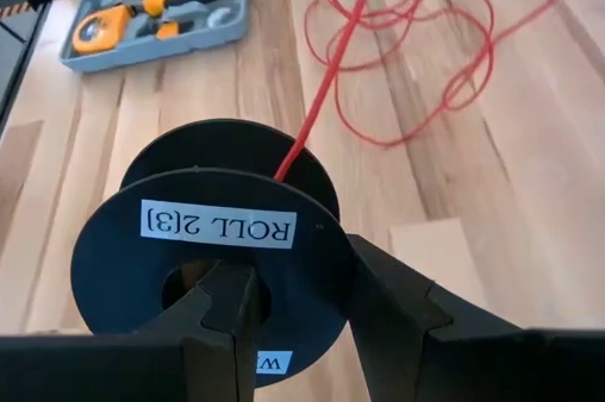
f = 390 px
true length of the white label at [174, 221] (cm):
3.4
